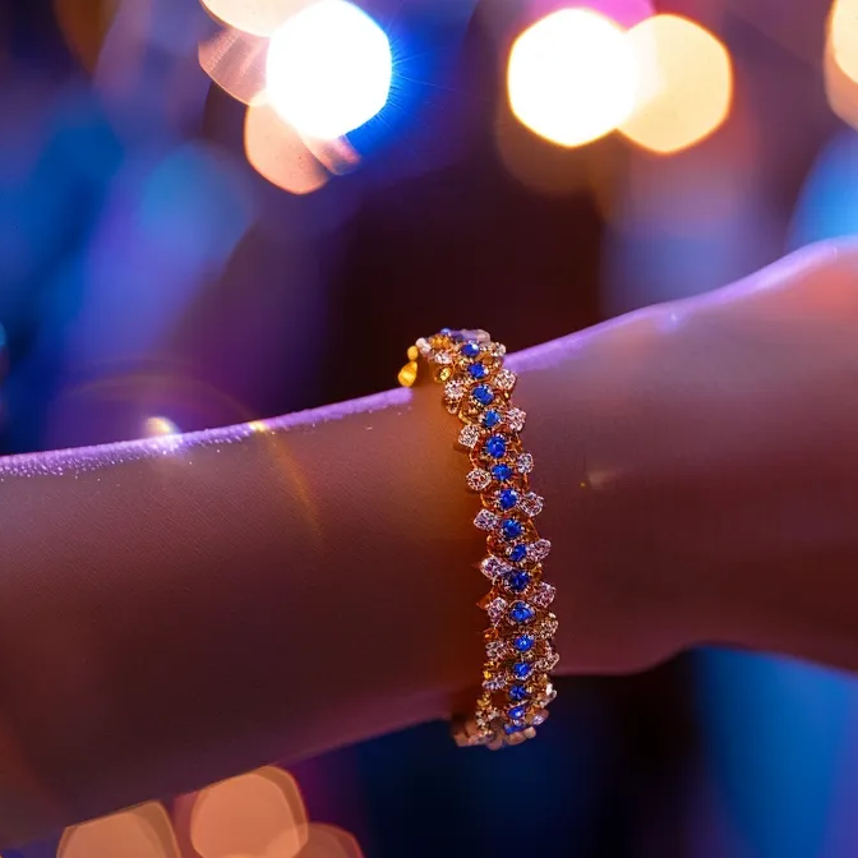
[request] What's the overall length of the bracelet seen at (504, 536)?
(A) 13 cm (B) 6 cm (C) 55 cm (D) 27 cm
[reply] (B)
